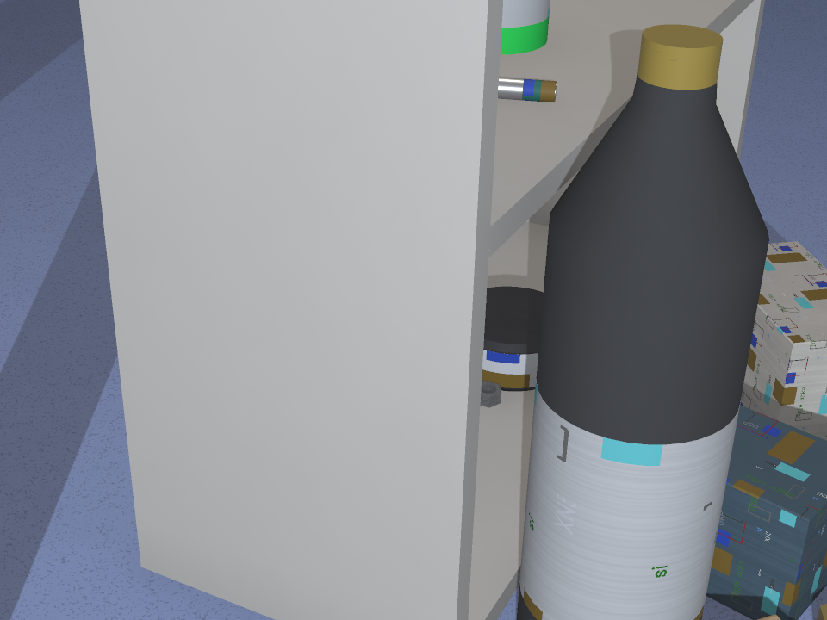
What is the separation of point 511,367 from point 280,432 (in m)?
0.246

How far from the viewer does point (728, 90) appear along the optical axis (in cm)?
90.1

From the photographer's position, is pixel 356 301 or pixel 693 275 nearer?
pixel 693 275

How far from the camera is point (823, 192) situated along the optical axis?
44.26 inches

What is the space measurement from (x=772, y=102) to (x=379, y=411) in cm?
92.1

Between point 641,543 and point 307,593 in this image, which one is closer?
point 641,543

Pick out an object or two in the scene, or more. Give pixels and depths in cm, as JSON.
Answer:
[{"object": "bottle", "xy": [642, 351], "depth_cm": 48.9}]

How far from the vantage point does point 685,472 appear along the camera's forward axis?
0.519m

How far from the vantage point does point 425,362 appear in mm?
519

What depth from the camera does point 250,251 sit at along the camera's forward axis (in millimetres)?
537

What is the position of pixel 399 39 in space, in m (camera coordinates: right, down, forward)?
(-0.005, -0.099, 0.459)

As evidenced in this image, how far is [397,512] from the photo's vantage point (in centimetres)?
56.4

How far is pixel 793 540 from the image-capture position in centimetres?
60.7

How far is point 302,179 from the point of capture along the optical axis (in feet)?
1.663

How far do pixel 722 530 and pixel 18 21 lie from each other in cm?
119.1

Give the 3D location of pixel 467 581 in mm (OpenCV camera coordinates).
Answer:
(25, 125, 577)

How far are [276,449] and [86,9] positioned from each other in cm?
21.2
